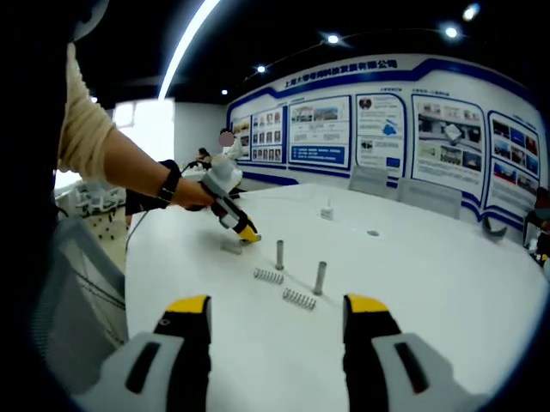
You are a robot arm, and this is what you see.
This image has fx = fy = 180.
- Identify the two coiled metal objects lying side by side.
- They are metal springs.
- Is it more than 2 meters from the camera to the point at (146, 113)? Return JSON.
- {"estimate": true}
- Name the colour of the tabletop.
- White
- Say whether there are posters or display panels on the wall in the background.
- Yes, there are several display panels on the wall.
